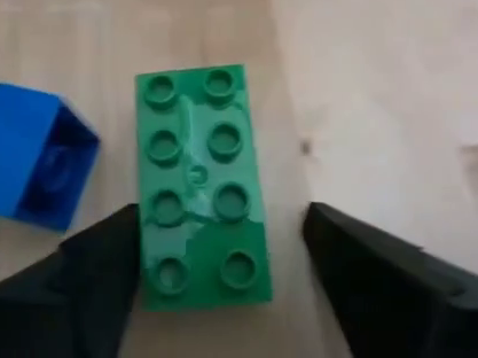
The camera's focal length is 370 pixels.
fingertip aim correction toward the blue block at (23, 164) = Left 0.045 metres, then up 0.028 metres.
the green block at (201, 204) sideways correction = Left 0.009 metres.
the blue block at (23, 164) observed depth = 0.073 metres.
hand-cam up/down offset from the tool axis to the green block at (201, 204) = Up 0.021 metres.
